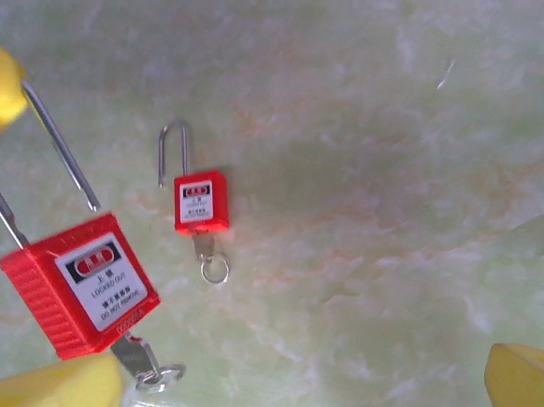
> Were the photo reflected across its vertical midline, where would the shackle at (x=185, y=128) end up, right or left?
right
> After flipping this image so left swaps with right, is the padlock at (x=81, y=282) on the left or right?
right
> If an ultrasonic sensor beside the lens pinged both, which echo would return first: the padlock or the shackle?
the padlock
> If the shackle is the target, is a leftward correction in the camera view the wrong move?
no
> From the camera's view, to which side is the gripper displaced from the padlock, left or right?
right
